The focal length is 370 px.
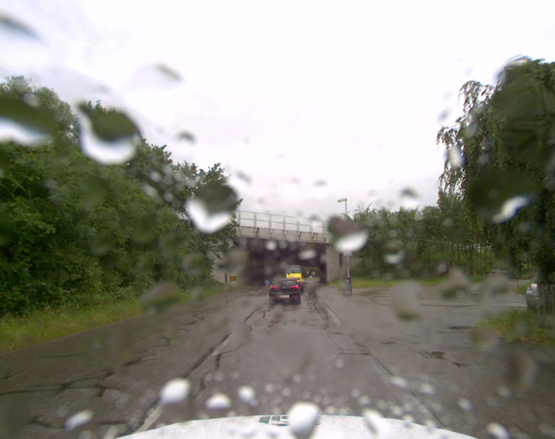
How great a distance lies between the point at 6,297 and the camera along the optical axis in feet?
37.2

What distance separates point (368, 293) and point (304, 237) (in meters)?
33.1

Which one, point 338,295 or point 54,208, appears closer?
point 54,208

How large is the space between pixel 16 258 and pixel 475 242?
14.4m

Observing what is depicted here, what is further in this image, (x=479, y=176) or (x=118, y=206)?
(x=118, y=206)

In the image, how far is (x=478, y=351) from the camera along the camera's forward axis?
654cm

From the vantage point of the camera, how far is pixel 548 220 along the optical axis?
8.28 m

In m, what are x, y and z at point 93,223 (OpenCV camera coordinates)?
(-8.36, 0.25, 17.16)

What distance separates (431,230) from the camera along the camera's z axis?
3900cm

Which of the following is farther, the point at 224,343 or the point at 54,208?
the point at 54,208

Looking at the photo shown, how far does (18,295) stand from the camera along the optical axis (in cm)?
1187

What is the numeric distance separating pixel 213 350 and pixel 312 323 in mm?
4662

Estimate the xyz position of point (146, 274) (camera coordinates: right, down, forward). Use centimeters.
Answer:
(-756, 316, 2123)

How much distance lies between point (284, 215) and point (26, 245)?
47.2 m

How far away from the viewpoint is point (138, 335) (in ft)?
32.3

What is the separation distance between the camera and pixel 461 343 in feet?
24.1

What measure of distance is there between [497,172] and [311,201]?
743 inches

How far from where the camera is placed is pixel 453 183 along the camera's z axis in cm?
1068

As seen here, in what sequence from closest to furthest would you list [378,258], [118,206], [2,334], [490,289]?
[2,334] < [118,206] < [490,289] < [378,258]

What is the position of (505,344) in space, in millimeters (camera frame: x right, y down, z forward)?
(4719, 2545, 7283)

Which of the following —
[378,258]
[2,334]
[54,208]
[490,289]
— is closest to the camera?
[2,334]

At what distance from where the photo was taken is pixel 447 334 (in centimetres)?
840

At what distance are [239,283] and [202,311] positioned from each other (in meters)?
41.5
